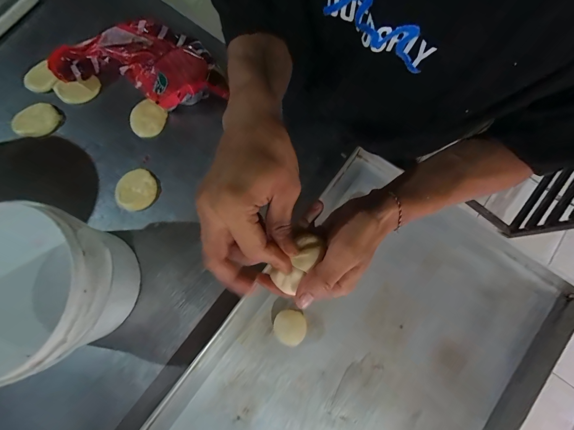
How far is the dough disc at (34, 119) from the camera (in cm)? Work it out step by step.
Edge pixels: (11, 129), (61, 112)
True size ~ 10.6 cm
Size in the image = sqrt((61 - 11)**2 + (129 - 112)**2) = 53 px
Focal length ~ 270 px
Depth = focal length * true size / size in the image = 270 * 10.6 / 53 = 54.0 cm
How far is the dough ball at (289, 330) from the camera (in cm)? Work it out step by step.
Edge pixels: (289, 308), (289, 347)
True size ~ 6.4 cm
Size in the image = 347 - 308 = 39 px
Depth = focal length * true size / size in the image = 270 * 6.4 / 39 = 44.3 cm
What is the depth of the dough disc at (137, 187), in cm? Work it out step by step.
Edge pixels: (115, 189), (159, 189)
True size ~ 8.5 cm
Size in the image = 159 - 115 = 44 px
Depth = focal length * true size / size in the image = 270 * 8.5 / 44 = 52.2 cm
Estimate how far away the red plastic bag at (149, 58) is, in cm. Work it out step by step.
Edge pixels: (55, 49), (228, 97)
True size ~ 35.7 cm
Size in the image = sqrt((228 - 55)**2 + (97 - 49)**2) = 180 px
Depth = focal length * true size / size in the image = 270 * 35.7 / 180 = 53.5 cm
